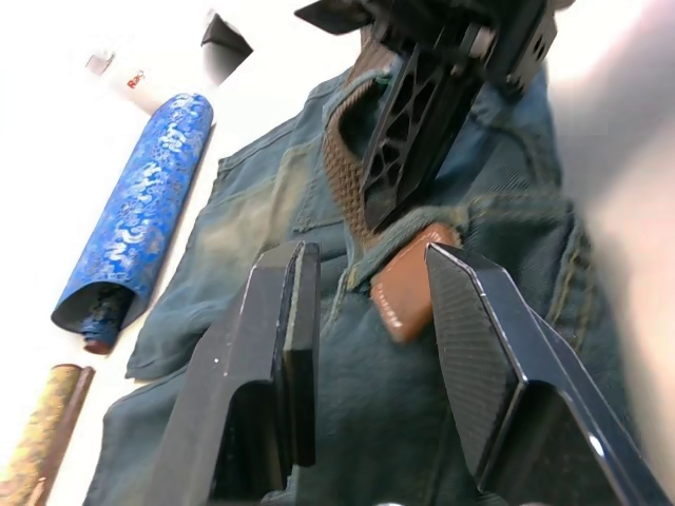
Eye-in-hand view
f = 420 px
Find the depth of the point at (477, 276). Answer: Depth: 7.3 cm.
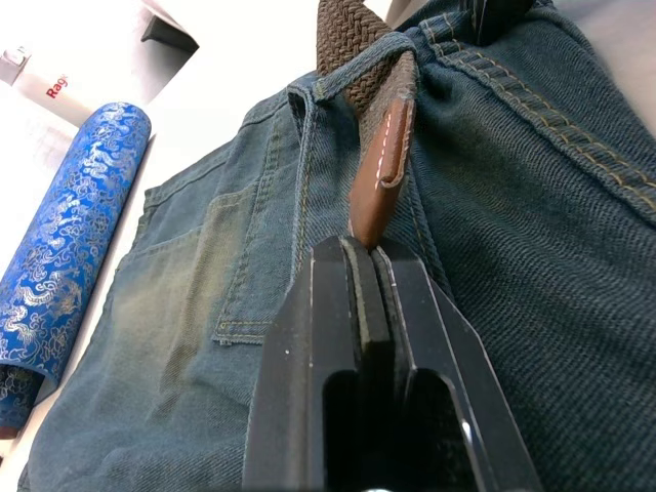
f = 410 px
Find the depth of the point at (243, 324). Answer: Depth: 18.6 cm.
